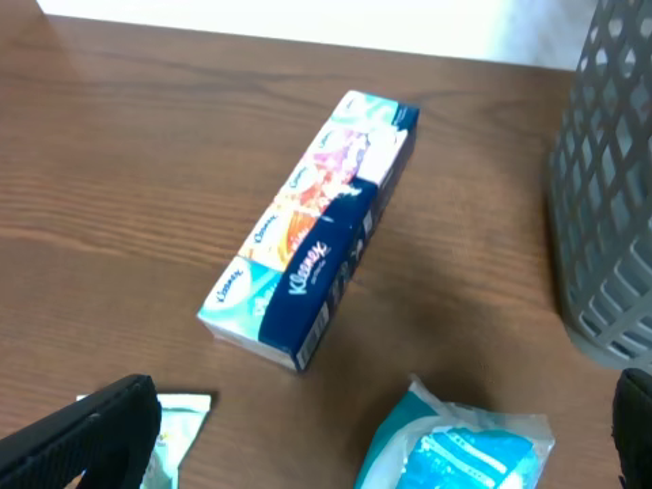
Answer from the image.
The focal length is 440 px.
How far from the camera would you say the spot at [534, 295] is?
Roughly 35.4 centimeters.
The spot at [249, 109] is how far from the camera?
Roughly 50.7 centimeters.
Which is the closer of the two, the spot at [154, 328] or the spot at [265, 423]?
The spot at [265, 423].
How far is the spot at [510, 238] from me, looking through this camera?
Roughly 38.7 centimeters.
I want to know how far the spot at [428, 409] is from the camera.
Roughly 27.9 centimeters.
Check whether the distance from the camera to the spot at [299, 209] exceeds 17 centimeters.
Yes.
